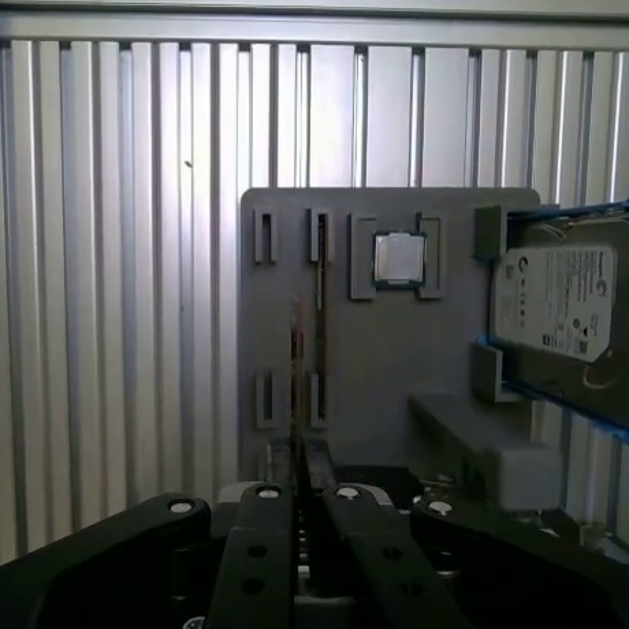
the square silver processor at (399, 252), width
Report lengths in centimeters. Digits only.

3.2

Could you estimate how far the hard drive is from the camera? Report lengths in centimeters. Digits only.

26.6

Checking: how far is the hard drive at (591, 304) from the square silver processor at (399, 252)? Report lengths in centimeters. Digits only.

12.0

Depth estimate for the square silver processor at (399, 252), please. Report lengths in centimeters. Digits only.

35.6

